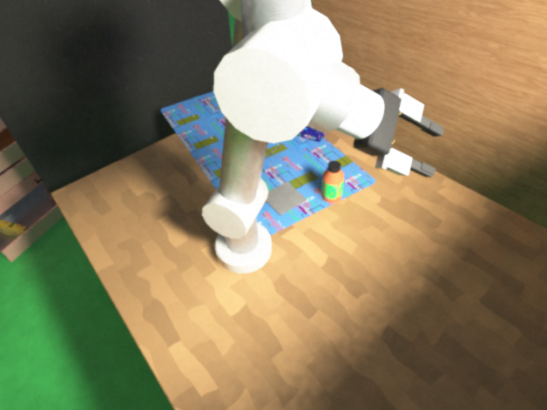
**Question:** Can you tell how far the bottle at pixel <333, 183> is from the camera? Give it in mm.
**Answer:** 860 millimeters

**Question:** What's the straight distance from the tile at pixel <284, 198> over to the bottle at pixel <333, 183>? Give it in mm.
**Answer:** 134 millimeters

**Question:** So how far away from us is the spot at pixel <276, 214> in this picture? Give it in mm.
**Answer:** 893 millimeters

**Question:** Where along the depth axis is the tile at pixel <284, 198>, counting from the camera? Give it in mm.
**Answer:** 923 millimeters

